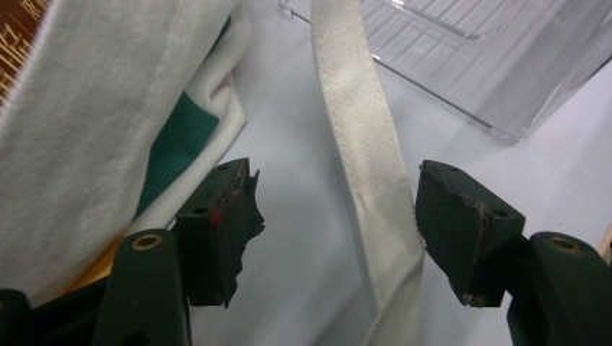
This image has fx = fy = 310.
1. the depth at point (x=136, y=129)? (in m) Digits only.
0.082
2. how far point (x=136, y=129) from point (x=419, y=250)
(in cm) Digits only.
8.8
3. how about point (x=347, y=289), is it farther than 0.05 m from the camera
Yes
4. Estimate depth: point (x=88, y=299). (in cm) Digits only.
6.5
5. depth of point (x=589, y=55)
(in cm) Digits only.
16.0
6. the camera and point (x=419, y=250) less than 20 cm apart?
Yes
